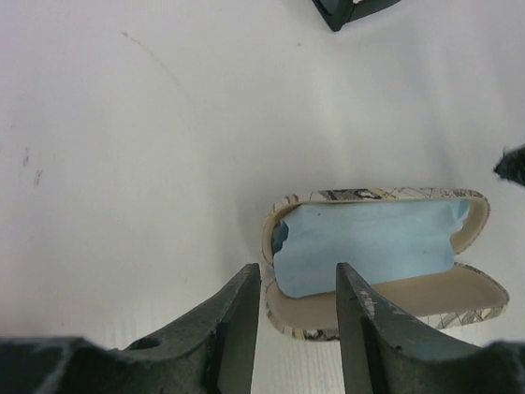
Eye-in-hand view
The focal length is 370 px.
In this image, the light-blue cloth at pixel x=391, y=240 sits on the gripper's right.
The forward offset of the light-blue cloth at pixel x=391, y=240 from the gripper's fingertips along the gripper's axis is 0.071 m.
